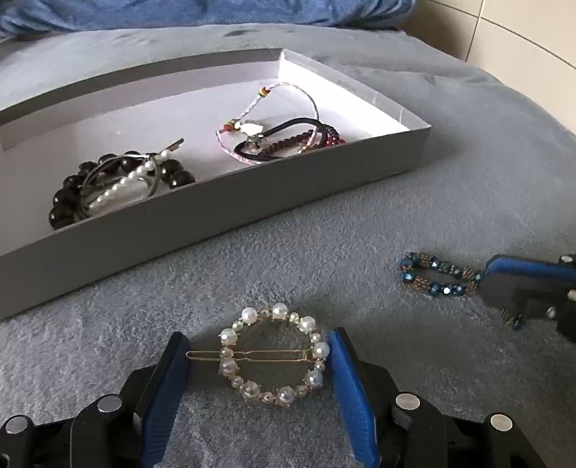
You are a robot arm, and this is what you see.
1. Measure point 521,259 to point 496,225, straight line.
(A) 4 cm (B) 8 cm (C) 2 cm
B
2. Measure point 347,133 to point 82,140, straight line.
(A) 11 cm (B) 40 cm (C) 6 cm (D) 21 cm
D
3. Measure point 377,208 to point 76,330, straight line.
(A) 32 cm (B) 17 cm (C) 59 cm
B
4. How far off is point 347,133 from whoever took this picture?
(A) 26 cm (B) 13 cm
A
5. How far does the camera sit from point 496,225?
(A) 20 cm (B) 14 cm
A
6. Please tell me the depth of point 236,127 as seen from the camera.
(A) 23 cm (B) 11 cm (C) 34 cm (D) 16 cm
A
7. At what distance from the camera does point 377,208 appear?
(A) 19 cm (B) 37 cm
A
8. Work out how far point 76,330 is from the camera's viewpoint.
(A) 11 cm (B) 28 cm (C) 18 cm
A
